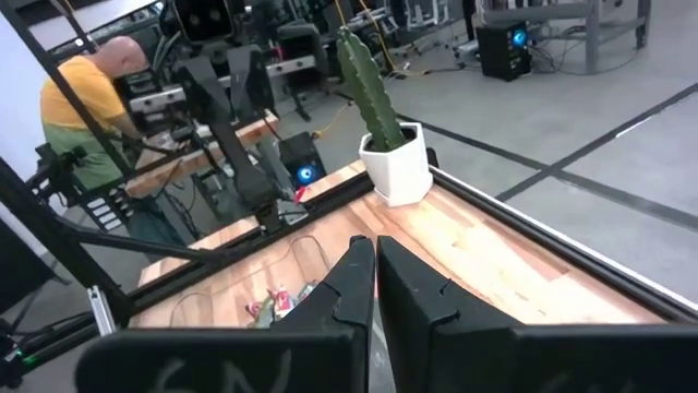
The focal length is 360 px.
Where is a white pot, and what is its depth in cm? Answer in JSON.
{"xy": [398, 167], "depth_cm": 71.4}
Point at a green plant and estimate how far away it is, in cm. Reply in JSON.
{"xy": [360, 67], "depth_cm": 65.1}
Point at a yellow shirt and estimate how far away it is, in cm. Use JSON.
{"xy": [88, 81], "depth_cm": 173.0}
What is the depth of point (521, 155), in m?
2.282
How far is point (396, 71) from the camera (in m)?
4.790
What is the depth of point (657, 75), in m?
2.517
